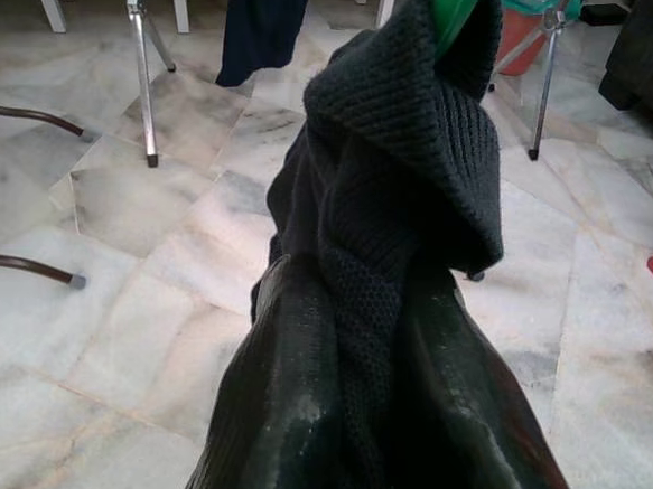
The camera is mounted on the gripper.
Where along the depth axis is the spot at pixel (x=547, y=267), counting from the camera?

~106.9 centimeters.

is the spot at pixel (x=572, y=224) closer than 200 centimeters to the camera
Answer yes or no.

Yes.

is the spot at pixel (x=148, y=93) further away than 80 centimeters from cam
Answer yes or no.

Yes.

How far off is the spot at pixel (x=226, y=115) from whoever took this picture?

~127.8 centimeters.

